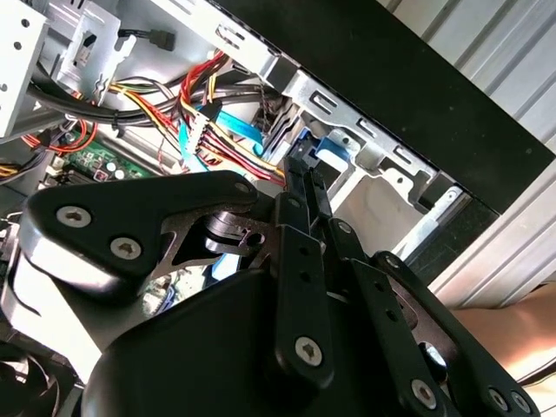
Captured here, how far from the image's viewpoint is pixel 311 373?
6.0 centimetres

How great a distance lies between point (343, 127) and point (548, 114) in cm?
28.9

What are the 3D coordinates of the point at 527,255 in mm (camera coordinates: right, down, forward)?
(284, 55, 384)

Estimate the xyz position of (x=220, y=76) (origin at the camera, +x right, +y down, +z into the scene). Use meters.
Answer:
(-0.039, -0.090, 0.237)

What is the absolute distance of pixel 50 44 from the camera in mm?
278

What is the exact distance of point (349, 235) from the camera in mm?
125

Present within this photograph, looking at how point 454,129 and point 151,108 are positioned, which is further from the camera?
point 151,108

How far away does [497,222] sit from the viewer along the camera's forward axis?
1.209 feet

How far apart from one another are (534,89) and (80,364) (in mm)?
396

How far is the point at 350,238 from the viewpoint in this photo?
123 mm

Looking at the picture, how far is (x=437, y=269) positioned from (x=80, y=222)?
168mm

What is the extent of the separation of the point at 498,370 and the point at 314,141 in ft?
0.40

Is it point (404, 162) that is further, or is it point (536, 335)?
point (536, 335)

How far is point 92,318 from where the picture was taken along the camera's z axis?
6.5 cm

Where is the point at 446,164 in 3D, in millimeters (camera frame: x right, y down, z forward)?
(78, -19, 156)

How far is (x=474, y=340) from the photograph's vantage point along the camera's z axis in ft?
0.32

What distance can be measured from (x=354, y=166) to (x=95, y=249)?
0.14 meters

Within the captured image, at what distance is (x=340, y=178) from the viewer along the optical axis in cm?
18.2

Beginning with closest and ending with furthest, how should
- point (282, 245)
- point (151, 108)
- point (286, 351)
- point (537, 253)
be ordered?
point (286, 351), point (282, 245), point (151, 108), point (537, 253)

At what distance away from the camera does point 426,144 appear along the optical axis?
15.2 centimetres

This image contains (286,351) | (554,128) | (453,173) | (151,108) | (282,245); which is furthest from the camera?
(554,128)

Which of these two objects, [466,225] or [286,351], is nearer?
[286,351]

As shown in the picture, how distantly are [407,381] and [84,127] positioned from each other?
0.31m
